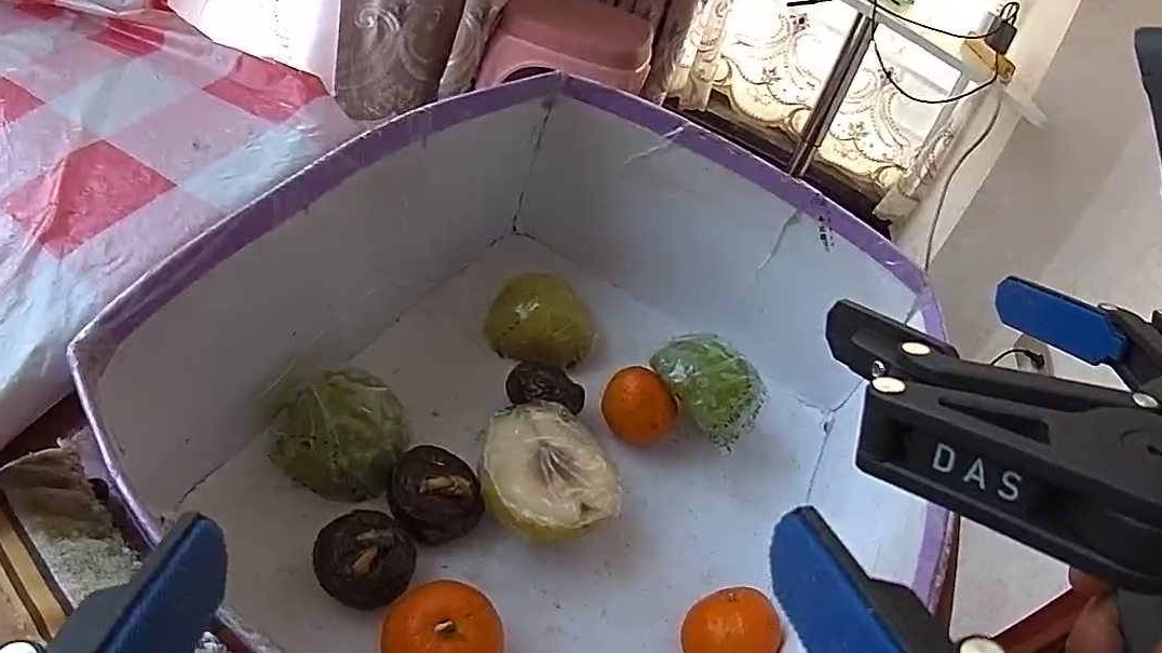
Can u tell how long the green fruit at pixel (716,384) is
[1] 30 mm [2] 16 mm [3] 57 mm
[3] 57 mm

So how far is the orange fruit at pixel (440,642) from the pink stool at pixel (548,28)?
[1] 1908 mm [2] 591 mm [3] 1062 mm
[3] 1062 mm

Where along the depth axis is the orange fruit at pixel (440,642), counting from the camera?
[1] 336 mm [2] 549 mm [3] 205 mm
[3] 205 mm

